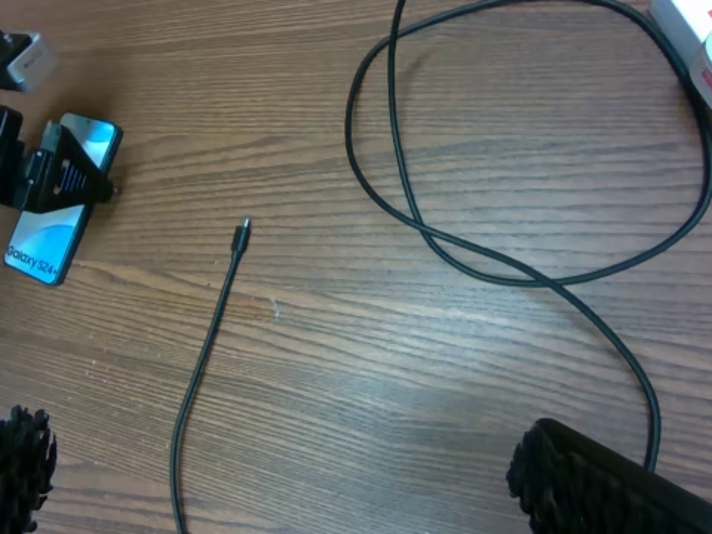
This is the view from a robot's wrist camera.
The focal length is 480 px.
What's the along-axis gap between the gripper tips and the phone?
a. 15 cm b. 34 cm

b. 34 cm

Lateral offset direction of the phone relative to the TCP: left or right?
a. left b. right

a. left

